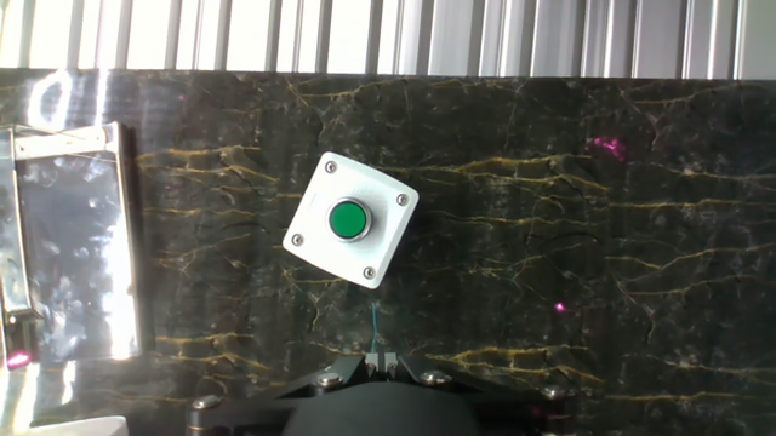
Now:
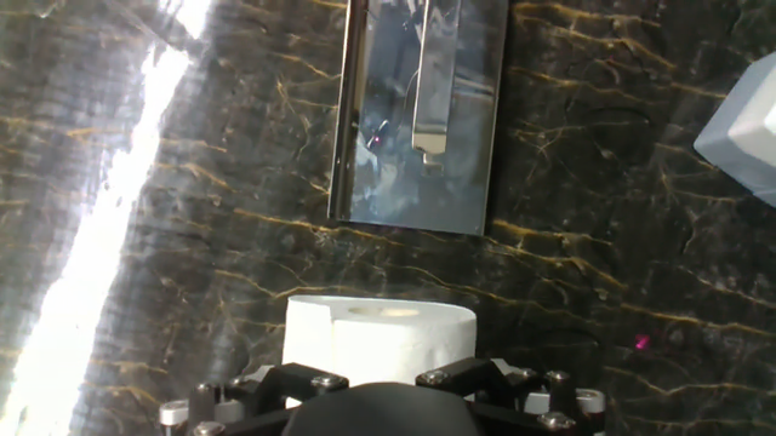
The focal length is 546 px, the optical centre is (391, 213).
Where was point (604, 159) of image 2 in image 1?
[234, 268]
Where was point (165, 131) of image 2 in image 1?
out of view
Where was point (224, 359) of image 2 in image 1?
out of view
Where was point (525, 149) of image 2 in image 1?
[170, 273]
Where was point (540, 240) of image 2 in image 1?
[196, 345]
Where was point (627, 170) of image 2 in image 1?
[255, 273]
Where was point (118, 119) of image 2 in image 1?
out of view
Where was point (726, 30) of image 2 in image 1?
[314, 141]
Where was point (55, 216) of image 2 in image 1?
out of view
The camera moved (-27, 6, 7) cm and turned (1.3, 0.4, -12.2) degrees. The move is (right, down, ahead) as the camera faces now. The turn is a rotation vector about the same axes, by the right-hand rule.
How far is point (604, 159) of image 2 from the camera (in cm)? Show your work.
Same point in image 1: (234, 268)
Lens distortion: small
Without the rotation = (234, 268) rotated by (-1.3, -0.4, 12.2) degrees = (220, 246)
Disparity in x = 220 - 604 = -384 px
Pixels from centre = 220 - 391 = -171 px
Depth = (focal length × move right - pixels from centre × move ahead) / disparity = (546 × (-27) - (-171) × 7) / (-384) = (-14742 - (-1197)) / (-384) = -13545 / (-384) = 35.3 cm
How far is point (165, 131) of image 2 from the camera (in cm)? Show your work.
Same point in image 1: out of view, so can't triangulate
Estimated depth ≈ 35.7 cm
